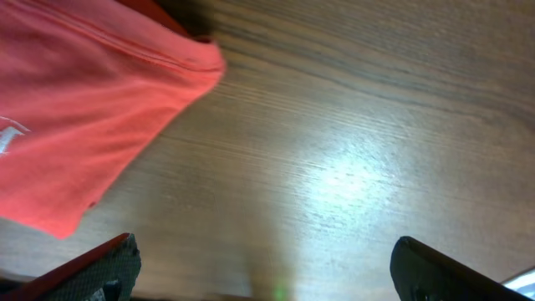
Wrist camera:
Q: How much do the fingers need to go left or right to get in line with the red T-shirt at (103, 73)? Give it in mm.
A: 110 to the left
